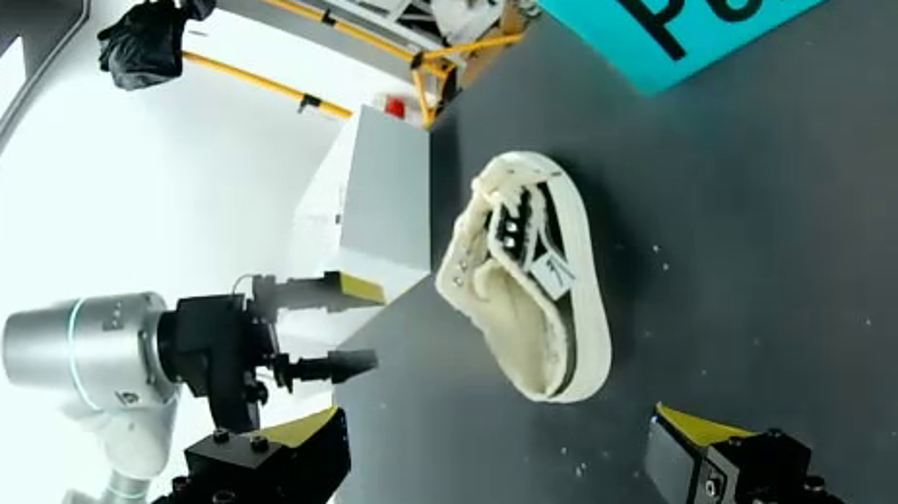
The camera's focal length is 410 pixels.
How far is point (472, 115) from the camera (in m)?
0.602
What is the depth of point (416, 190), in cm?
62.8
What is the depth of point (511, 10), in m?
1.846
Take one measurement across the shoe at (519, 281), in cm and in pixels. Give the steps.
True span: about 13.1 cm
Opposite edges: (441, 296), (594, 267)
Span in pixels = sqrt((594 - 441)^2 + (296 - 267)^2) = 156 px
